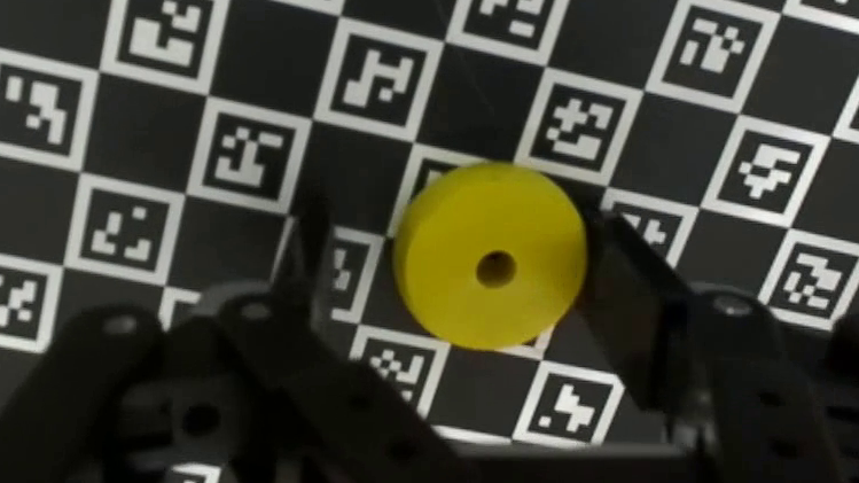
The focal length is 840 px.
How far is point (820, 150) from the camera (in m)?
0.17
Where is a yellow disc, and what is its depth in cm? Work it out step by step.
Position in the image: (492, 233)
Edges: (395, 274), (585, 238)
Apparent size = sqrt((585 - 395)^2 + (274 - 238)^2) = 193 px
Physical size: about 3.7 cm
Distance from the camera = focal length * physical size / apparent size = 840 * 3.7 / 193 = 16.1 cm
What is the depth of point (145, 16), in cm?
15.1
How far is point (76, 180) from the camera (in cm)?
16.0
